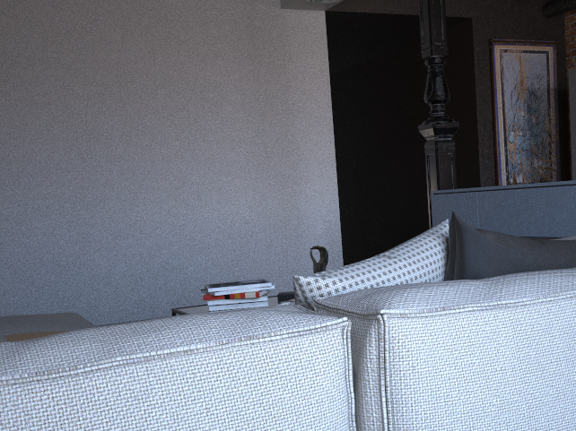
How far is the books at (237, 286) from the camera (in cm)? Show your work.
Edge pixels: (201, 290), (272, 283)
Real span ≈ 30.5 cm
Span in the image = √((272 − 201)² + (290 − 283)²) = 71 px
Focal length ≈ 800 px
Distance from the camera = focal length × real span ÷ span in the image = 800 × 30.5 ÷ 71 = 343.7 cm
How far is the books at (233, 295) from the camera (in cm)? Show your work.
Edge pixels: (203, 298), (268, 293)
Real span ≈ 27.9 cm
Span in the image = √((268 − 203)² + (298 − 293)²) = 65 px
Distance from the camera = focal length × real span ÷ span in the image = 800 × 27.9 ÷ 65 = 343.4 cm
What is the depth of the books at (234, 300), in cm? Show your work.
Edge pixels: (204, 301), (268, 295)
Real span ≈ 27.6 cm
Span in the image = √((268 − 204)² + (301 − 295)²) = 64 px
Distance from the camera = focal length × real span ÷ span in the image = 800 × 27.6 ÷ 64 = 345.0 cm
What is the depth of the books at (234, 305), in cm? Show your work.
Edge pixels: (208, 307), (268, 302)
Real span ≈ 26.0 cm
Span in the image = √((268 − 208)² + (307 − 302)²) = 60 px
Distance from the camera = focal length × real span ÷ span in the image = 800 × 26.0 ÷ 60 = 346.7 cm
